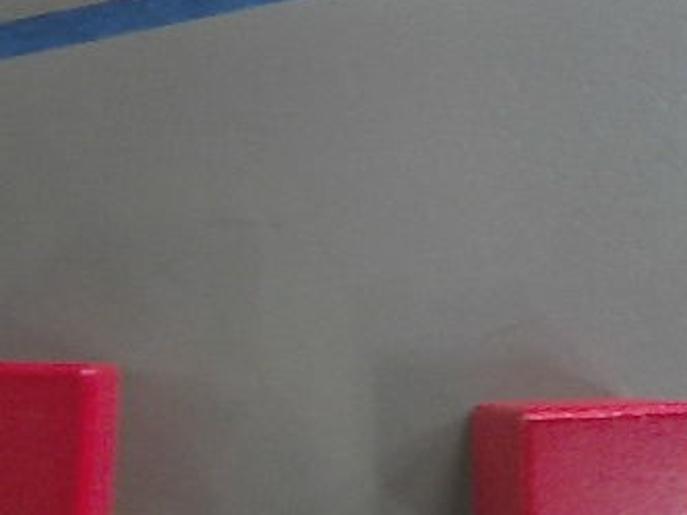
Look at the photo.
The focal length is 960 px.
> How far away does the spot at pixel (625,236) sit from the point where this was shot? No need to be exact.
Maybe 11 in.
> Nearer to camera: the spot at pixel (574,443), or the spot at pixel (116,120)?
The spot at pixel (574,443) is the nearer one.
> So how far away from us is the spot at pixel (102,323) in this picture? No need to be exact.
Roughly 11 in from the viewpoint.
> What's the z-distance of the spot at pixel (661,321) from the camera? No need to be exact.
It's 11 in away.
